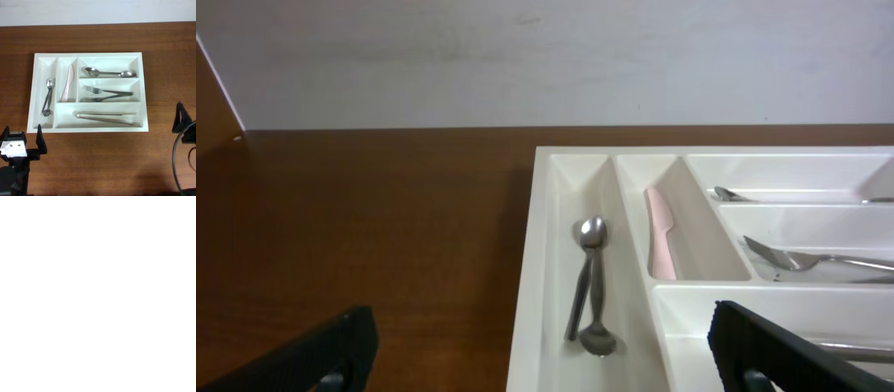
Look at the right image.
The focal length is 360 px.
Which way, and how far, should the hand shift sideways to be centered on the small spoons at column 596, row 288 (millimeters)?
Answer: 45 mm to the right
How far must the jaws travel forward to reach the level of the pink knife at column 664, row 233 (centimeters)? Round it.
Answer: Around 24 cm
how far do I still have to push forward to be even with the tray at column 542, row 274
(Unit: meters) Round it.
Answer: Around 0.14 m
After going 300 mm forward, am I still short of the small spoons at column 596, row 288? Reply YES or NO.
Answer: NO
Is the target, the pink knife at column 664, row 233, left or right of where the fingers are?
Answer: Right
